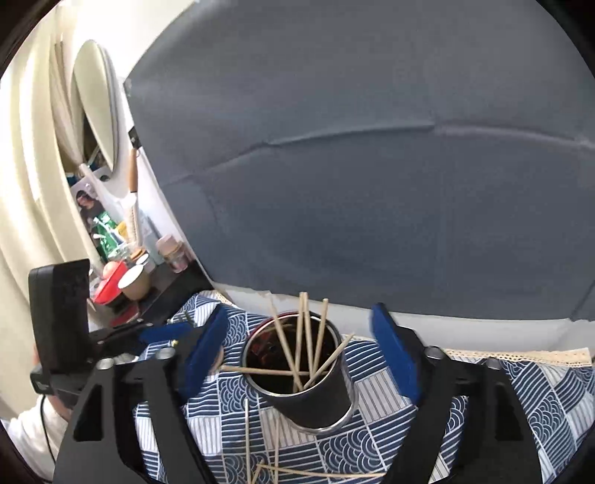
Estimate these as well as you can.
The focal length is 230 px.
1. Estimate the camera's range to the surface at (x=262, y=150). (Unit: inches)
11.7 in, roughly.
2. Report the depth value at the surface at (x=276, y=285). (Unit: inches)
Close to 19.1 in.
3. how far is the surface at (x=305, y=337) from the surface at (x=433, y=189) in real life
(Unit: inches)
My estimate is 8.8 in.
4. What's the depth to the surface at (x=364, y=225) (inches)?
About 11.7 in from the camera.
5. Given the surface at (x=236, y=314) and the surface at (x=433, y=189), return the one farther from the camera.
The surface at (x=236, y=314) is the farther one.
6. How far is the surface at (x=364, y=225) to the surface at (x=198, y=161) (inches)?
12.1 in or so.
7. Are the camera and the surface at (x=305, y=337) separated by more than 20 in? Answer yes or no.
no
